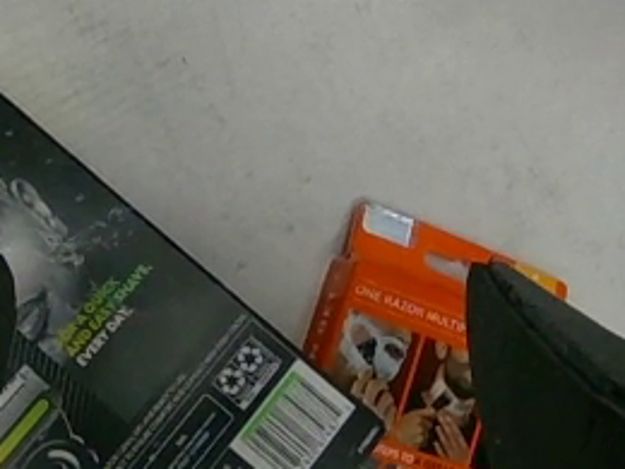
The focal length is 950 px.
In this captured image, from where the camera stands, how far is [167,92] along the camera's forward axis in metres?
0.348

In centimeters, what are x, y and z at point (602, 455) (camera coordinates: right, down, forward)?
(2.8, 2.1, 9.4)

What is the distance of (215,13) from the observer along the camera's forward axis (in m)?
0.354

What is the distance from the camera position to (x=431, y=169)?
0.382m

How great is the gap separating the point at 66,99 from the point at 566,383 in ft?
0.877

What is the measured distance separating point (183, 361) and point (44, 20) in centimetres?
14.1

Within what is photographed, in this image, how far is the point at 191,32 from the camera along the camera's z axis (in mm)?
351

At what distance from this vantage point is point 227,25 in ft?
1.168

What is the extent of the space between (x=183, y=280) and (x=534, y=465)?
0.574 feet

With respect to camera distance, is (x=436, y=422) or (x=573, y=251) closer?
(x=436, y=422)

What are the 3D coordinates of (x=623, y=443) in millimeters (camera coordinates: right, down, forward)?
(28, 19, 89)

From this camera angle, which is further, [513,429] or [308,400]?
[308,400]

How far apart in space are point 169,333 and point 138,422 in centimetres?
2.6

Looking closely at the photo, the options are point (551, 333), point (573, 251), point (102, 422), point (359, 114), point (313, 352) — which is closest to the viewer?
point (551, 333)

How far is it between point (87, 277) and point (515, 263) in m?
0.187

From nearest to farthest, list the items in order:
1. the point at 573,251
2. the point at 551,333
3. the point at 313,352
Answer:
the point at 551,333, the point at 313,352, the point at 573,251

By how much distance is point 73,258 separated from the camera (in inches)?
10.74

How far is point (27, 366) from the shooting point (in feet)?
0.874

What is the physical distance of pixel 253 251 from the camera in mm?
358

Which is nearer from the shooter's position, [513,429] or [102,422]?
[513,429]

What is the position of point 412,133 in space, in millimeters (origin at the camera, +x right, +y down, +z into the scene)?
(40, -41, 380)

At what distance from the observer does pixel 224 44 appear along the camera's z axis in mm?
355

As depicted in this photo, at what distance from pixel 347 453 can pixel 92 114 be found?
0.151 metres
